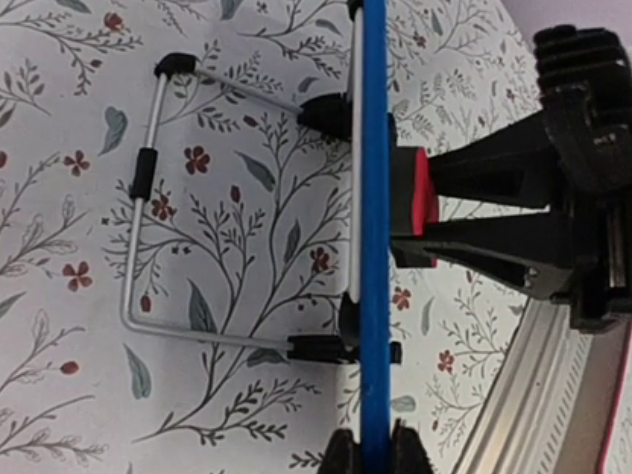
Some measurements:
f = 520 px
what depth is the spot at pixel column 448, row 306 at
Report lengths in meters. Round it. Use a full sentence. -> The depth of the spot at pixel column 448, row 306 is 0.38 m.
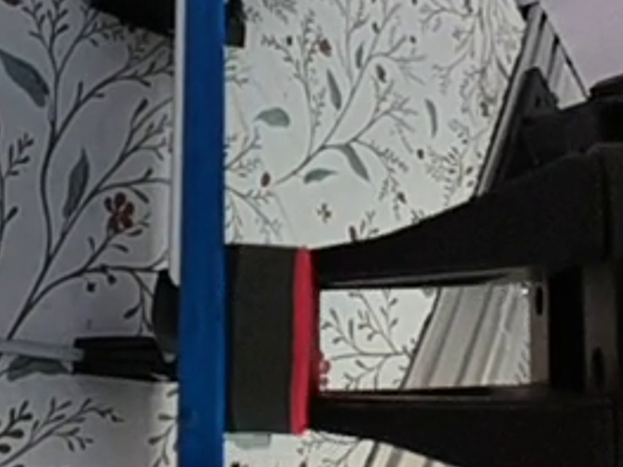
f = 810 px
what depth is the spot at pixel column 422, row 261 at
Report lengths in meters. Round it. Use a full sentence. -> The depth of the spot at pixel column 422, row 261 is 0.16 m.
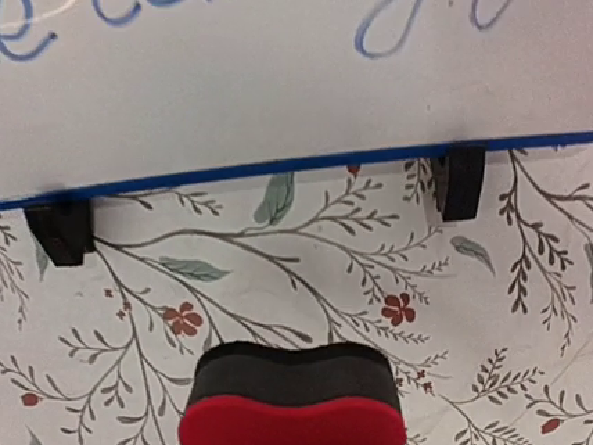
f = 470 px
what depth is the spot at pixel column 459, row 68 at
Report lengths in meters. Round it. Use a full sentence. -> The depth of the spot at pixel column 459, row 68 is 0.14 m.
